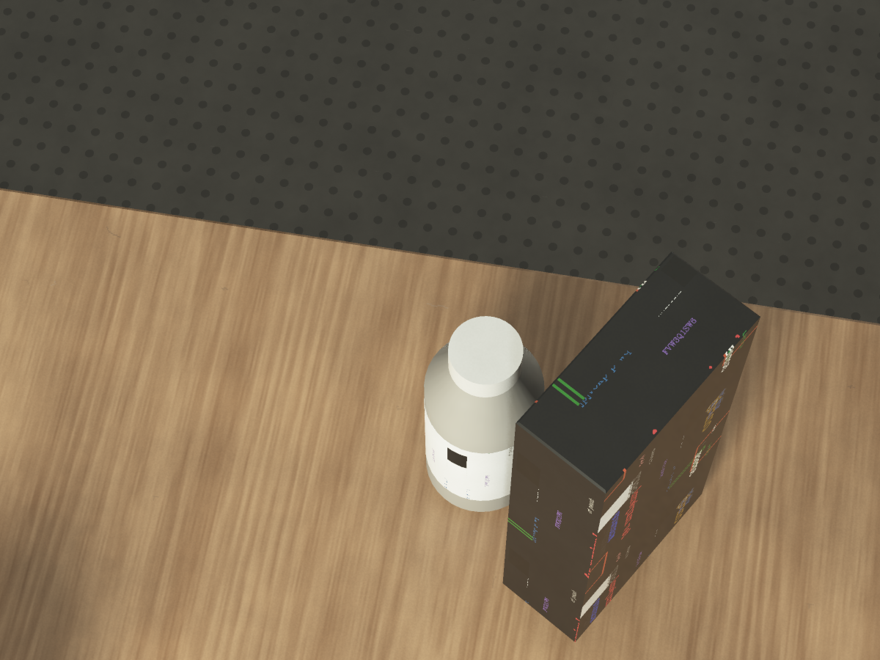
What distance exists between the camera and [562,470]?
72.8 centimetres

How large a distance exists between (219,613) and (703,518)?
0.719 feet

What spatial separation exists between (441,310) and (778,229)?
1035 millimetres

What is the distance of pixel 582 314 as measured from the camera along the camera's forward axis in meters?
0.952

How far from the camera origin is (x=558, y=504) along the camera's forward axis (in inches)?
29.93

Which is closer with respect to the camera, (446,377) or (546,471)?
(546,471)

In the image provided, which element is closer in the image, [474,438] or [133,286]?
[474,438]

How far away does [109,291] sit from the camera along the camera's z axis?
0.958 m

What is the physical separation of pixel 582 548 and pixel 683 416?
0.237ft

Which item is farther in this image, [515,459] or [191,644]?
[191,644]

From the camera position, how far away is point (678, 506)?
87.9 cm

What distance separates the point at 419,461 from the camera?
0.922 meters

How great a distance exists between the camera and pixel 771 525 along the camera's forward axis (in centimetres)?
90.9

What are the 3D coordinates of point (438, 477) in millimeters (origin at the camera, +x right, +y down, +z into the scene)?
(0, 65, 897)

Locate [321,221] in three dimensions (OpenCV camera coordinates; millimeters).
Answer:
(-113, -104, 1939)

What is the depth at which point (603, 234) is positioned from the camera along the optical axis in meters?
1.932

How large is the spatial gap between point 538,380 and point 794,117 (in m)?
1.206
